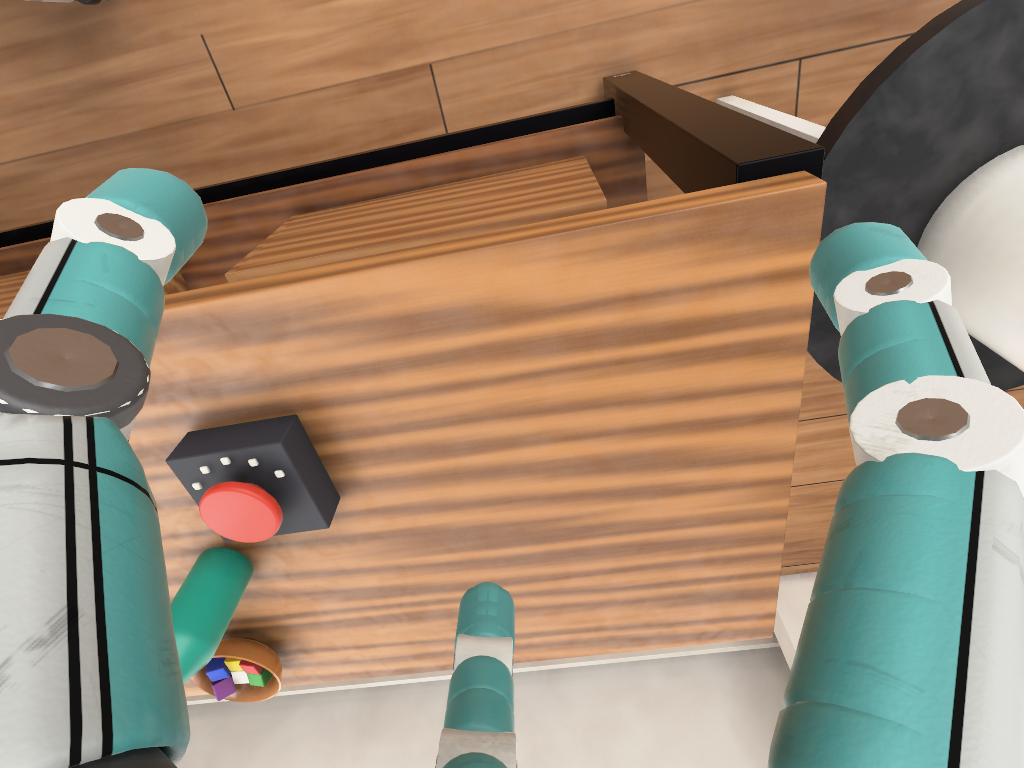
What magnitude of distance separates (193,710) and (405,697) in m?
1.05

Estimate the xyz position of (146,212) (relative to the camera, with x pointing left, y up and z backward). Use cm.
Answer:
(6.4, 3.0, -9.4)

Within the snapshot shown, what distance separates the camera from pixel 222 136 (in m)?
1.21

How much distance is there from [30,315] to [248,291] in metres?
0.44

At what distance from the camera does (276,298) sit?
47.1cm

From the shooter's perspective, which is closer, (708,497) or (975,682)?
(975,682)

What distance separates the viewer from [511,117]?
3.894 feet

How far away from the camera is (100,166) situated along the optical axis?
1250 mm

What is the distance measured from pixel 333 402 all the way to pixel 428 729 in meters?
2.27

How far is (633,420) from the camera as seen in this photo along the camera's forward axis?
542 millimetres

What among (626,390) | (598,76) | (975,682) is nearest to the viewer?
(975,682)

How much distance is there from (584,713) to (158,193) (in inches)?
100.24

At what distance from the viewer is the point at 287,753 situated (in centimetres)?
231.1

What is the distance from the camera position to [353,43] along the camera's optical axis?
1113mm

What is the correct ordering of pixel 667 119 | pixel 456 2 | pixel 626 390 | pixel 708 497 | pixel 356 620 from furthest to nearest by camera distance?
pixel 456 2
pixel 356 620
pixel 667 119
pixel 708 497
pixel 626 390

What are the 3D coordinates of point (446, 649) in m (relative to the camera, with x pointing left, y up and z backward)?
(0.093, -0.379, -0.772)

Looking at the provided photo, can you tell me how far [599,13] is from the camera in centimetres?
108.1

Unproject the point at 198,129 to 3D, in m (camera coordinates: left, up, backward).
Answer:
(0.697, 0.566, -1.205)

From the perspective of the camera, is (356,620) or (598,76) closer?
(356,620)

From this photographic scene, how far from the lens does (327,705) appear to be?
8.037ft

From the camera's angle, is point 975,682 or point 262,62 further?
point 262,62

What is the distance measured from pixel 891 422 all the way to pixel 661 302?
1.365 feet

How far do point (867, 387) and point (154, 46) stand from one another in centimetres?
148.0
